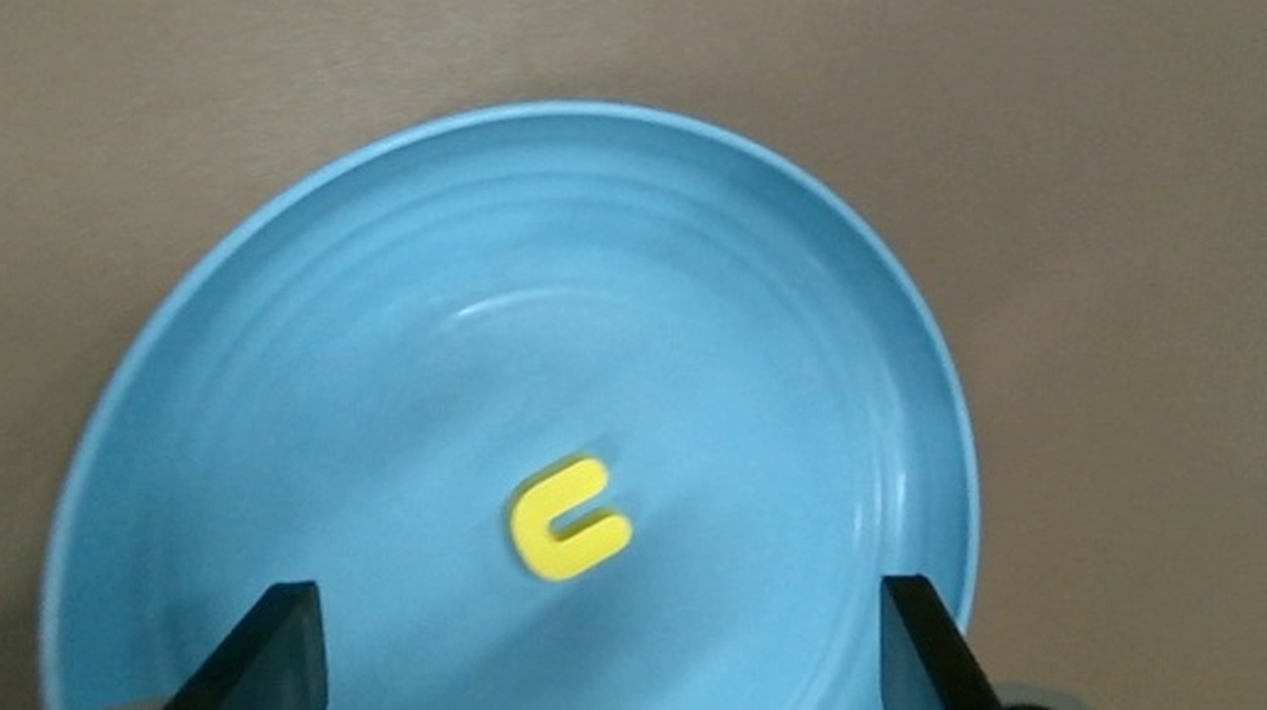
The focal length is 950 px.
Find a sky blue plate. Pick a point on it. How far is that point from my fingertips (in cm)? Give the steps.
Where the fingertips would meet: at (604, 591), depth ≈ 16.4 cm
Sky blue plate: at (323, 320), depth ≈ 19.3 cm
Ahead = object depth - fingertip depth = 19.3 - 16.4 = 2.9 cm
Right of the fingertips ≈ -5.9 cm
Down from the fingertips ≈ -4.5 cm
Distance = sqrt(ahead^2 + right^2 + down^2) = sqrt(2.9^2 + (-5.9)^2 + (-4.5)^2) = 8.0 cm
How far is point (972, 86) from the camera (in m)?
0.258
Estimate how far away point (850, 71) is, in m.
0.245
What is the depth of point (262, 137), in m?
0.196
